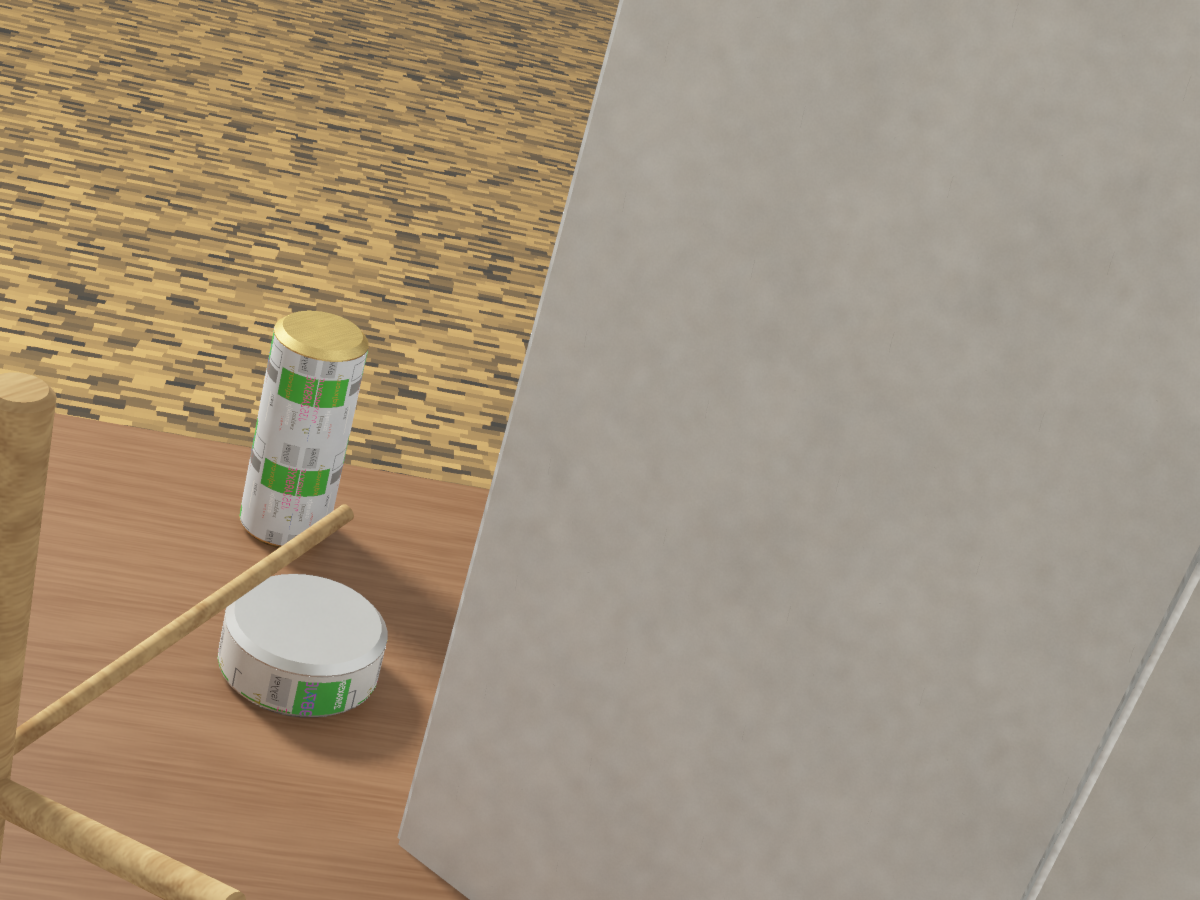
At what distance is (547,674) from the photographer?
0.77 m

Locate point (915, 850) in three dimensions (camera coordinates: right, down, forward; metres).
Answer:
(0.120, 0.153, 0.678)

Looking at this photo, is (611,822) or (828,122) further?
(611,822)

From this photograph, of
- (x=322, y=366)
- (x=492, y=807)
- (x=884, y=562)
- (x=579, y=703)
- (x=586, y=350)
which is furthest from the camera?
(x=322, y=366)

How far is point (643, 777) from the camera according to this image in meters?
0.75

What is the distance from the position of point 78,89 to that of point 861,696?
3386 millimetres

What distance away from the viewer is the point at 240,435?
2729 mm

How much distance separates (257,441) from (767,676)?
420 mm

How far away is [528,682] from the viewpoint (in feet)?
2.54

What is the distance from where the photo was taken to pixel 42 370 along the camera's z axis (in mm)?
2744

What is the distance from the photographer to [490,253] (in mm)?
3547

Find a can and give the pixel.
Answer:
(302, 646)

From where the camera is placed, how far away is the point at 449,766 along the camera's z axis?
81.8 cm

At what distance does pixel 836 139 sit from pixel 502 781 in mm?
340

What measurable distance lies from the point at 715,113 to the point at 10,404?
296 mm

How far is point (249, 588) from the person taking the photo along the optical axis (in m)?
0.57

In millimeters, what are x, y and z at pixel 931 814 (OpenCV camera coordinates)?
(125, 137, 670)

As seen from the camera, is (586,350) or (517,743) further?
(517,743)
